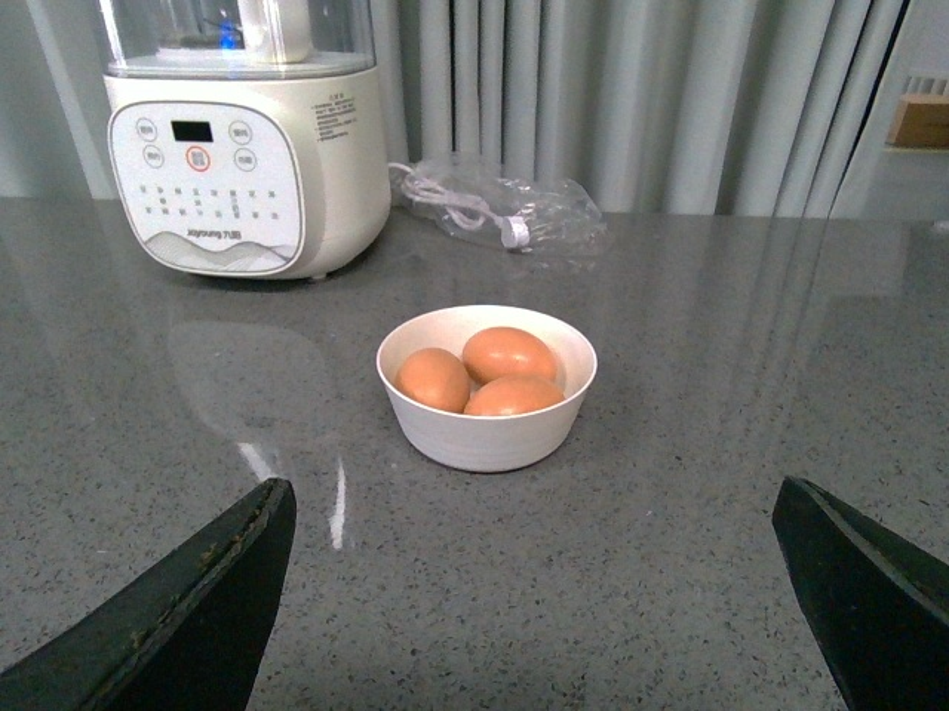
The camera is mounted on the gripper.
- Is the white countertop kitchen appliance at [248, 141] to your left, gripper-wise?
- yes
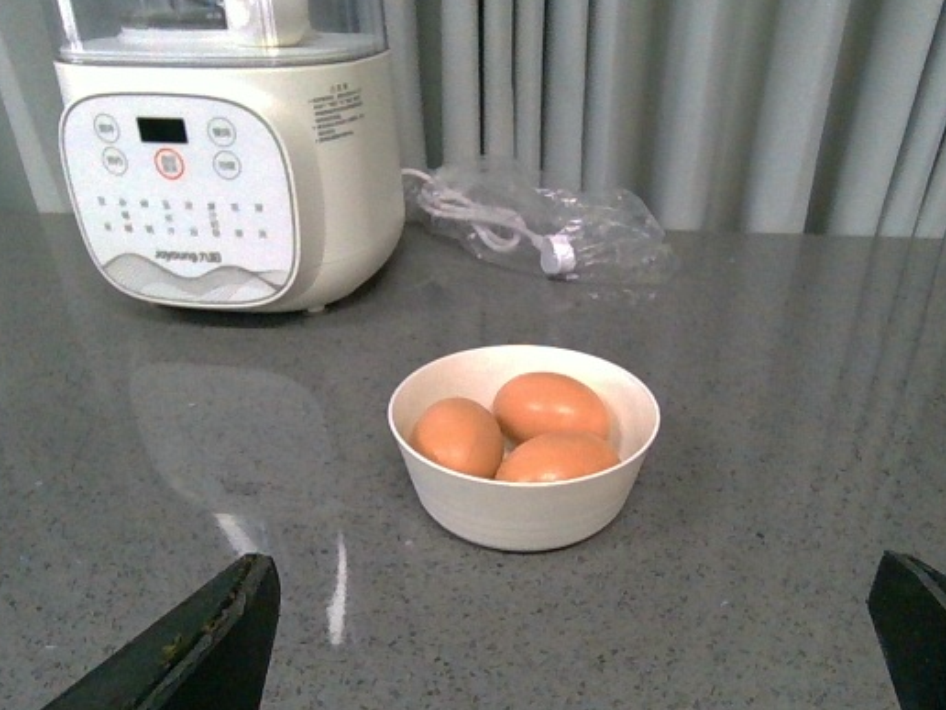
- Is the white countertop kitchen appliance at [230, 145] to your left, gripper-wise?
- yes
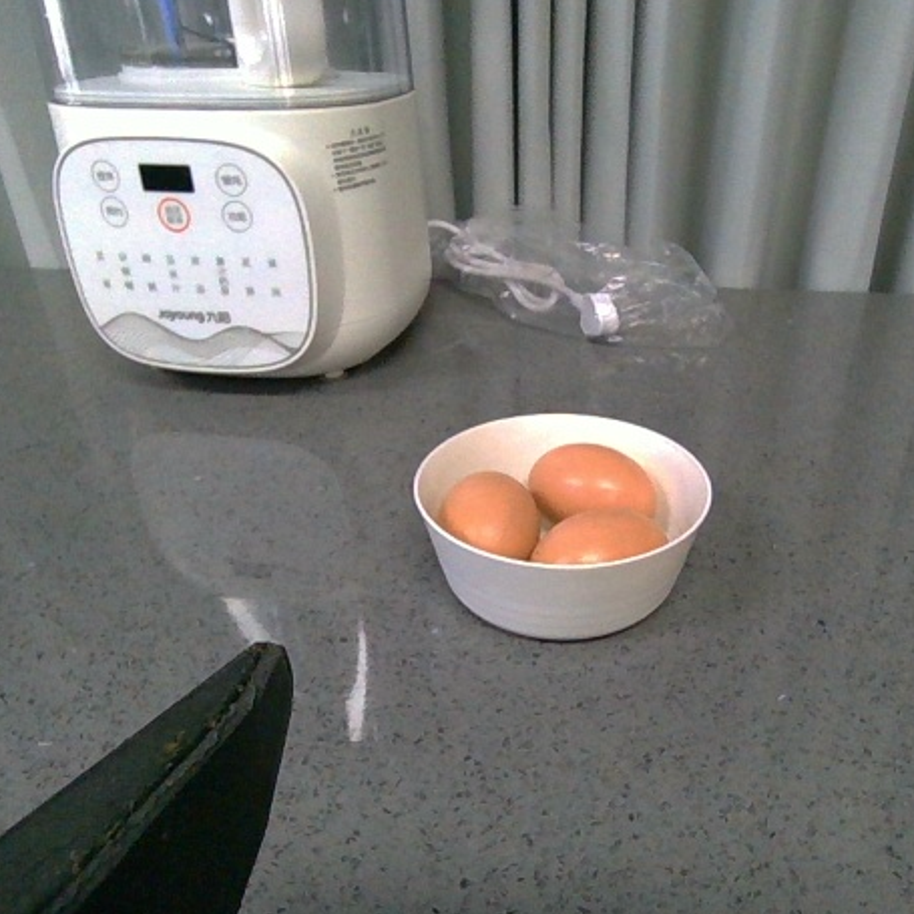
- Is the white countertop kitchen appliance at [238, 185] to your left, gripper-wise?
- yes
